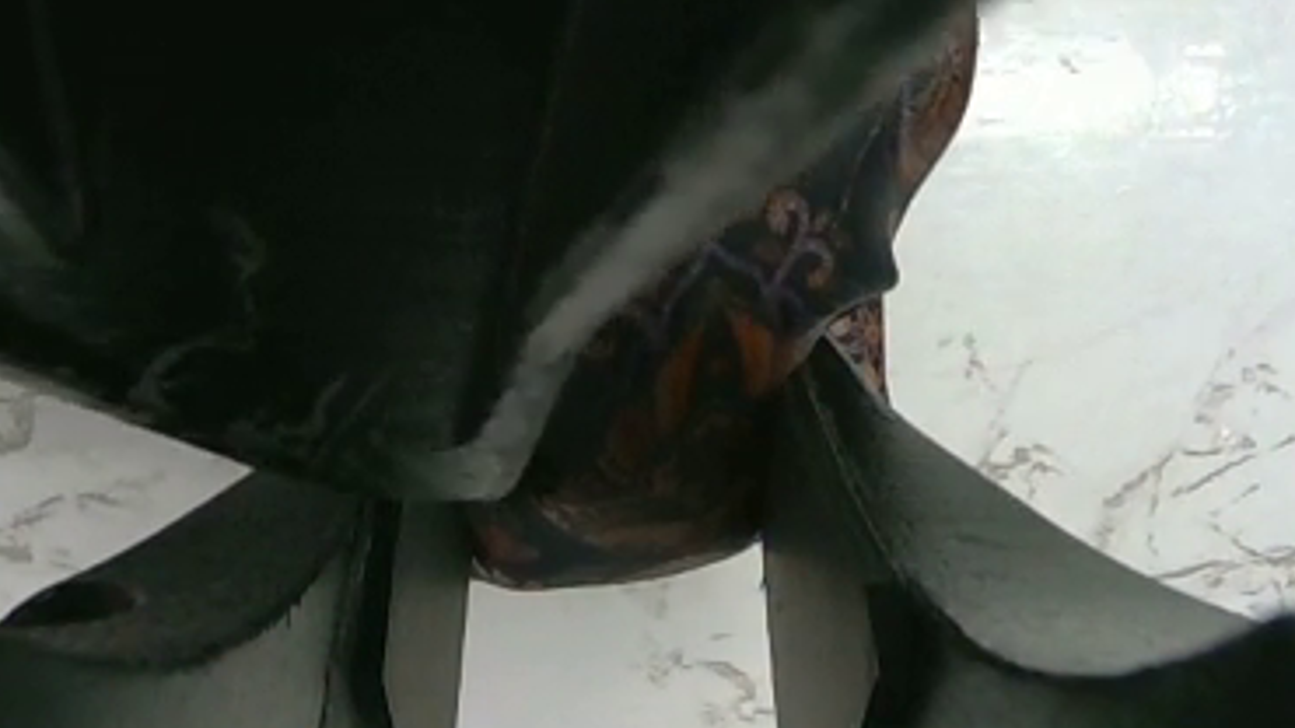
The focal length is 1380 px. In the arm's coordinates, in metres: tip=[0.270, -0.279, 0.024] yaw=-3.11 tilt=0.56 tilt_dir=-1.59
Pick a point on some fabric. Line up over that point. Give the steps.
Fabric: pixel (649, 481)
Spot straight below the gripper: (617, 334)
Gap right in the picture ≈ 0.003 m
Gap up in the picture ≈ -0.001 m
Picture right, in the arm's axes = (cos(yaw), sin(yaw)) = (cos(-3.11), sin(-3.11)) = (-1.000, -0.032)
Picture up, in the arm's axes = (-sin(yaw), cos(yaw)) = (0.032, -1.000)
Move = gap right × picture right + gap up × picture up = 0.003 × (-1.000, -0.032) + (-0.001) × (0.032, -1.000) = (-0.003, 0.001) m
Target = tip + move = (0.270, -0.279) + (-0.003, 0.001) = (0.267, -0.278) m
Distance to move = √((-0.003)² + 0.001²) = 0.003 m
Lined up already (within 0.02 m)? 0.003 < 0.02, so yes
